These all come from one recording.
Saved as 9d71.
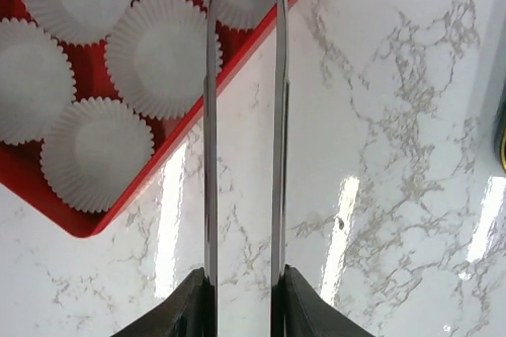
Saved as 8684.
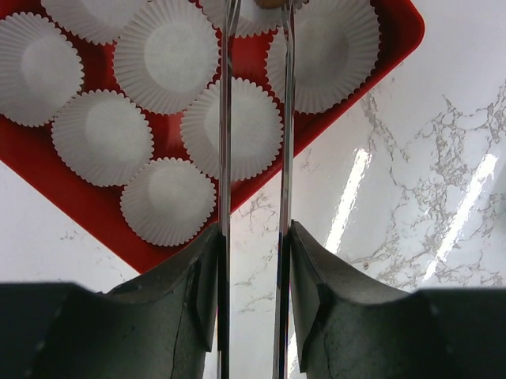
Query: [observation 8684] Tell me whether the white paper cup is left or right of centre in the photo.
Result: left
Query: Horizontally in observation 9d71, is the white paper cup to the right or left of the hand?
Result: left
